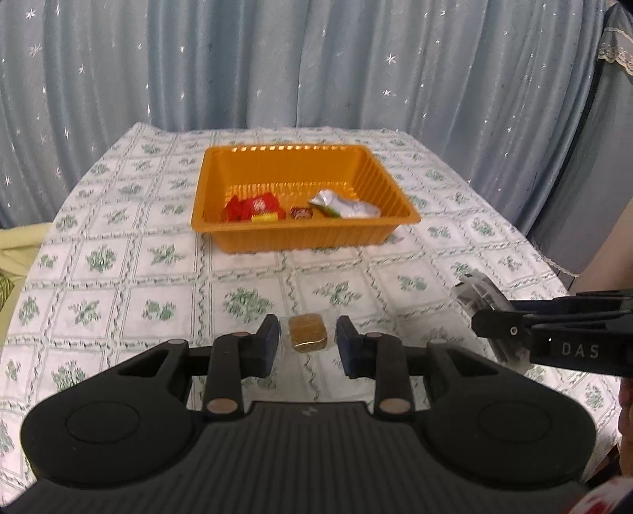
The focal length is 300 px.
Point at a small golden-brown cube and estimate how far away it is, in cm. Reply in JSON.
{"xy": [308, 334], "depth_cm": 15.5}
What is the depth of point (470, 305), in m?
0.18
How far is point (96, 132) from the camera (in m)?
0.61
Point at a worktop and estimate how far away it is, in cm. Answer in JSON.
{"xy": [118, 292], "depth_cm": 29.7}
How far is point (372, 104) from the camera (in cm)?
75.7
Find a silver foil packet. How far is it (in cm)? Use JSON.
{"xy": [344, 203], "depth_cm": 41.3}
